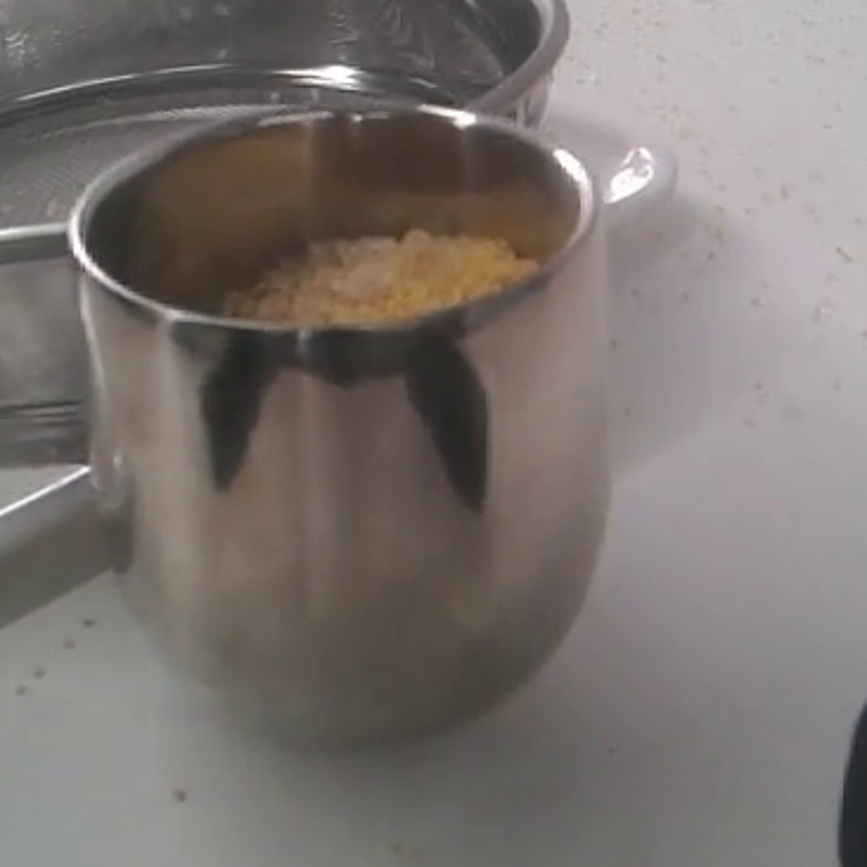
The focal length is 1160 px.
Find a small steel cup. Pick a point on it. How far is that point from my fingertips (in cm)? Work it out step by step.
Where the fingertips would meet: pixel (379, 761), depth ≈ 12.0 cm
Small steel cup: pixel (354, 512), depth ≈ 13.9 cm
Forward = object depth − fingertip depth = 13.9 − 12.0 = 1.9 cm
Right of the fingertips ≈ -0.3 cm
Down from the fingertips ≈ -2.5 cm
Straight-line distance = √(forward² + right² + down²) = √(1.9² + (-0.3)² + (-2.5)²) = 3.2 cm
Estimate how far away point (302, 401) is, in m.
0.129
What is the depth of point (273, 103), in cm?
37.0
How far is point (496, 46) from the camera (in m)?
0.310
